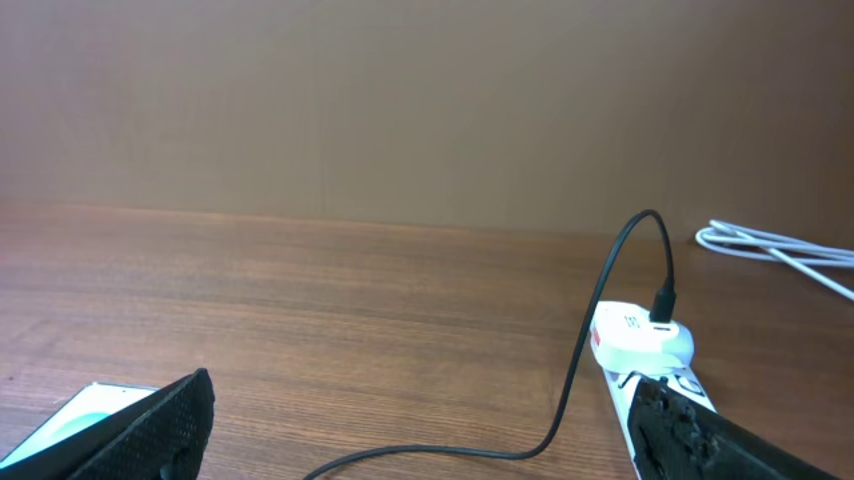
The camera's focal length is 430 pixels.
For the arm to point straight at the phone, its up/down shift in the gripper's own frame is 0.174 metres down.
To be in line with the phone, the fingertips should slide 0.244 metres to the left.
The forward distance from the fingertips along the tool axis to the phone is 0.171 metres.
